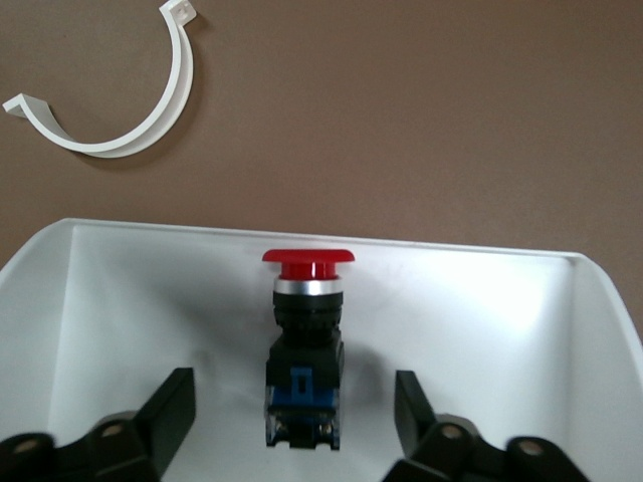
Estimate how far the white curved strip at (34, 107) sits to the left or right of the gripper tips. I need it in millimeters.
253 millimeters left or so.

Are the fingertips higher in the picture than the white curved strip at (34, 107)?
No.

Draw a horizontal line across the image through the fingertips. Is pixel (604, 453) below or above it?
Pixel (604, 453) appears below the fingertips in the image.

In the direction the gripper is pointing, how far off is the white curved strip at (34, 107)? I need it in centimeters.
About 21.3 centimeters along the axis.

